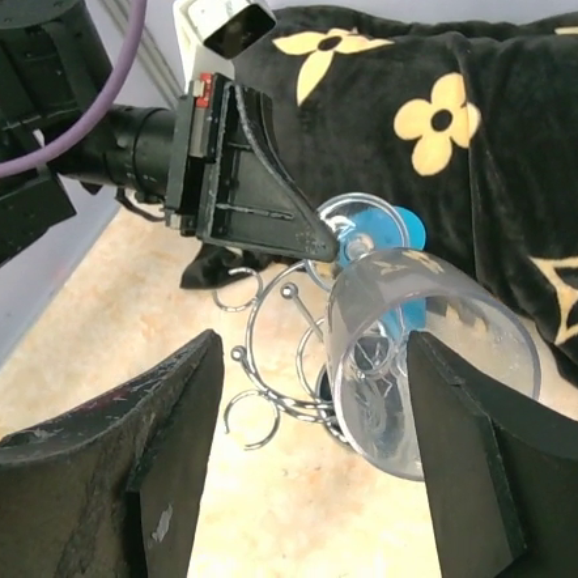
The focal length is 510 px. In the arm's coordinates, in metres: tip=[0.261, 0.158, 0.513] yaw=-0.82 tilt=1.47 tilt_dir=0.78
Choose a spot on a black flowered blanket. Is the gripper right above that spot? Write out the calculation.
Black flowered blanket: pixel (542, 143)
Spot straight below the gripper: (424, 536)
Gap right in the image ~ 0.164 m
Gap up in the image ~ 0.325 m
Image right, in the arm's axes = (cos(yaw), sin(yaw)) = (cos(-0.82), sin(-0.82)) = (0.682, -0.731)
Image up, in the arm's axes = (-sin(yaw), cos(yaw)) = (0.731, 0.682)
Move = gap right * image right + gap up * image up = 0.164 * (0.682, -0.731) + 0.325 * (0.731, 0.682) = (0.349, 0.102) m
New position = tip + move = (0.261, 0.158) + (0.349, 0.102) = (0.610, 0.260) m
Distance to move = sqrt(0.349**2 + 0.102**2) = 0.364 m
Lined up (within 0.02 m)? 0.364 >= 0.02, so no
